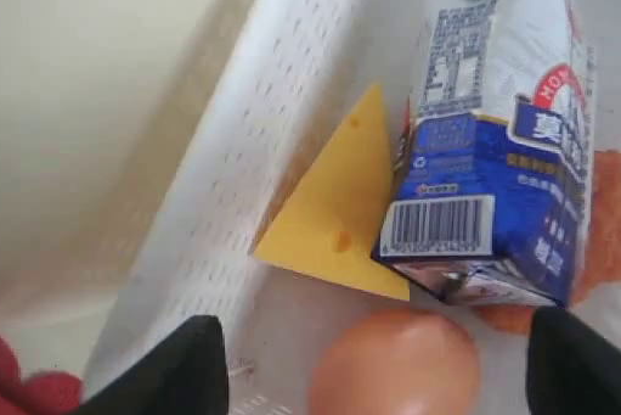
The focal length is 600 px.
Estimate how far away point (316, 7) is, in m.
0.17
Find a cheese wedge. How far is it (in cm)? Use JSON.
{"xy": [340, 205], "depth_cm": 18.7}
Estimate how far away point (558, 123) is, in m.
0.16
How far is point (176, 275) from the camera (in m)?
0.14
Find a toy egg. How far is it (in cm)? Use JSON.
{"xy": [395, 390], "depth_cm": 16.8}
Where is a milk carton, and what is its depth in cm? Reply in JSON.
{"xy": [497, 127], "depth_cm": 15.6}
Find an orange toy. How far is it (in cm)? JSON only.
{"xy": [608, 225], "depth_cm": 19.2}
